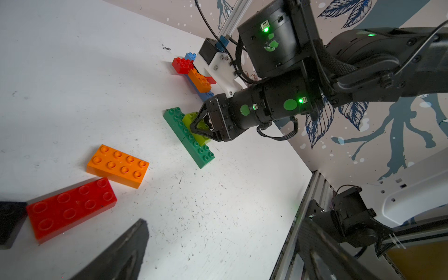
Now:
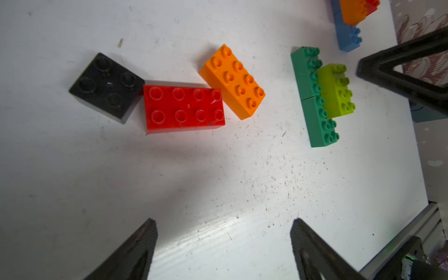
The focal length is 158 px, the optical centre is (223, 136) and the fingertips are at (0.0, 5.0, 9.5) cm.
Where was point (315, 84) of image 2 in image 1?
[188, 135]
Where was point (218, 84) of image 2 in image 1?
[104, 173]
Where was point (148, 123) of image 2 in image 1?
[37, 234]
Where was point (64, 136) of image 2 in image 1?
out of view
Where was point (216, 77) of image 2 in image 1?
[100, 170]
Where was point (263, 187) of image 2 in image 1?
[174, 229]
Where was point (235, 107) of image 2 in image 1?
[127, 182]
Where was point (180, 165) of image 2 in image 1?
[83, 254]
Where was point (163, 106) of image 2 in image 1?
[49, 214]
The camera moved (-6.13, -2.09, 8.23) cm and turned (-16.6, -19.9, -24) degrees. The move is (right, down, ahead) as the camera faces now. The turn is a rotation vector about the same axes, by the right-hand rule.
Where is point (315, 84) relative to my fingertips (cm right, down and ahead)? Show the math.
In image 1: (188, 135)
Lens distortion: small
With the camera's turn undone = (188, 135) rotated by (16.6, 19.9, 24) degrees = (255, 86)
Shift in x = 255 - 315 = -60 px
Pixels from centre = 255 - 223 = 32 px
Depth = (focal length * move right - pixels from centre * move ahead) / shift = (158 * (-6.13) - 32 * 8.23) / (-60) = (-968.54 - 263.36) / (-60) = -1231.9 / (-60) = 20.5 cm
Right of the camera ≈ 12.1 cm
Down from the camera ≈ -6.4 cm
Offset = (right, down, depth) - fingertips = (12.1, -6.4, 20.5) - (0.0, 5.0, 9.5) = (12.1, -11.4, 11.0) cm
Between the fingers? no
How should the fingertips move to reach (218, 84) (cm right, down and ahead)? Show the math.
In image 1: (104, 173)
Lens distortion: small
With the camera's turn undone = (104, 173) rotated by (16.6, 19.9, 24) degrees = (177, 92)
Shift in x = 177 - 218 = -41 px
Pixels from centre = 177 - 223 = -46 px
Depth = (focal length * move right - pixels from centre * move ahead) / shift = (158 * (-6.13) - (-46) * 8.23) / (-41) = (-968.54 - (-378.58)) / (-41) = -589.96 / (-41) = 14.4 cm
Right of the camera ≈ -0.4 cm
Down from the camera ≈ -4.5 cm
Offset = (right, down, depth) - fingertips = (-0.4, -4.5, 14.4) - (0.0, 5.0, 9.5) = (-0.4, -9.5, 4.9) cm
Between the fingers? no
